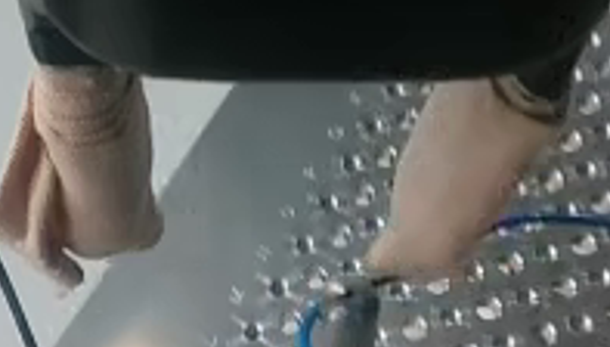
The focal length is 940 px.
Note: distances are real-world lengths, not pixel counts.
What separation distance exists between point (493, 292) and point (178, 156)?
136mm

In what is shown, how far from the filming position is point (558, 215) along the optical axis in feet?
1.195

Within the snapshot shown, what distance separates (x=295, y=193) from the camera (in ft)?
1.225

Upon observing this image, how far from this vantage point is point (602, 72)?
15.74 inches

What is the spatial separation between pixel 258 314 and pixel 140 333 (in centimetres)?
4.4

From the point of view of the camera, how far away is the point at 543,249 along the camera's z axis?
0.362 metres

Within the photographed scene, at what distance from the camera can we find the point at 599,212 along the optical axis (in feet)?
1.210

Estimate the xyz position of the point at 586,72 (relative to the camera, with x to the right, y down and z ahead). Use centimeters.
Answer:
(11.5, -4.2, 40.0)

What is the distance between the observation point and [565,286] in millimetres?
354

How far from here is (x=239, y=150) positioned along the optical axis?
38.3 centimetres

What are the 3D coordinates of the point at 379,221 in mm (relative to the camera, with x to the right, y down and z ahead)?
(28, 19, 367)

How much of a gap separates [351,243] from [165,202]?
0.247ft

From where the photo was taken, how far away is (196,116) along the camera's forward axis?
398 millimetres

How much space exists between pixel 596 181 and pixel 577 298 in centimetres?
5.0

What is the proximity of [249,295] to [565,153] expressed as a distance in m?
0.137

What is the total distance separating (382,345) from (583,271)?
3.14 inches

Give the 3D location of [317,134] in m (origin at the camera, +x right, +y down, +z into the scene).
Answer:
(0.005, -0.016, 0.387)

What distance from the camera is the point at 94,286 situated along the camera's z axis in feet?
1.169
